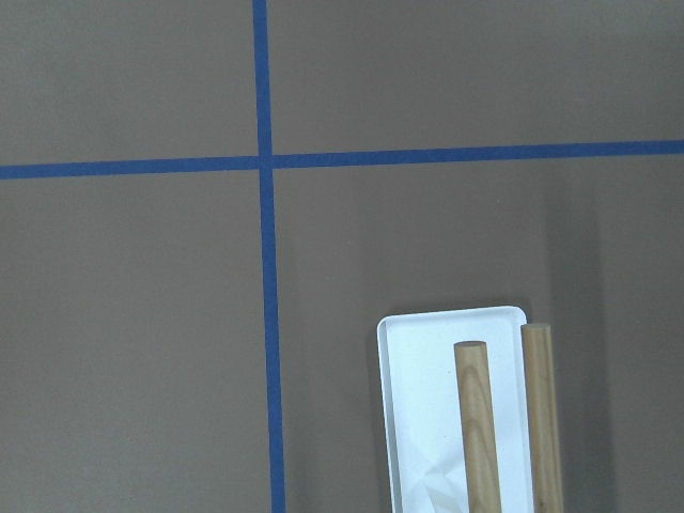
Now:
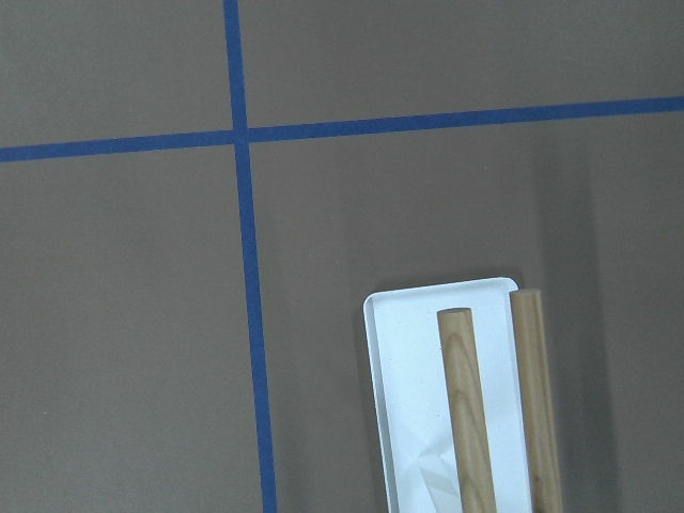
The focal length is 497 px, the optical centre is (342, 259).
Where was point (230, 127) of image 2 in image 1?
[255, 153]
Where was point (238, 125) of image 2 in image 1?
[264, 152]
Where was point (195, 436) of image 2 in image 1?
[210, 448]
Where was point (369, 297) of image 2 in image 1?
[382, 320]
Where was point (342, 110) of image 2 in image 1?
[363, 141]
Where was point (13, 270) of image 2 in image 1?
[42, 282]
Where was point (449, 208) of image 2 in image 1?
[462, 238]
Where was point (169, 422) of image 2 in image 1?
[186, 433]
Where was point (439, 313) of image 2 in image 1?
[456, 345]
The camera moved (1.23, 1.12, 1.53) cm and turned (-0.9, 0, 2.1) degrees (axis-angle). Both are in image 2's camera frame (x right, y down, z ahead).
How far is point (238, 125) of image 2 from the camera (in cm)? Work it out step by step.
Match in image 1: (264, 152)
Lens distortion: small
With the camera's turn undone = (264, 152) rotated by (0.9, 0, -2.1) degrees = (260, 147)
Parallax in x = 260 - 238 = 22 px
Pixels from centre = 260 - 342 = -82 px
Depth = (focal length * move right - pixels from centre * move ahead) / parallax = (497 * 1.23 - (-82) * 1.53) / 22 = (611.31 - (-125.46)) / 22 = 736.77 / 22 = 33.5 cm
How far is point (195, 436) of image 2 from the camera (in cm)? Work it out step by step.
Match in image 1: (210, 448)
Lens distortion: small
With the camera's turn undone = (210, 448) rotated by (0.9, 0, -2.1) degrees = (218, 444)
Parallax in x = 218 - 195 = 23 px
Pixels from centre = 218 - 342 = -124 px
Depth = (focal length * move right - pixels from centre * move ahead) / parallax = (497 * 1.23 - (-124) * 1.53) / 23 = (611.31 - (-189.72)) / 23 = 801.03 / 23 = 34.8 cm
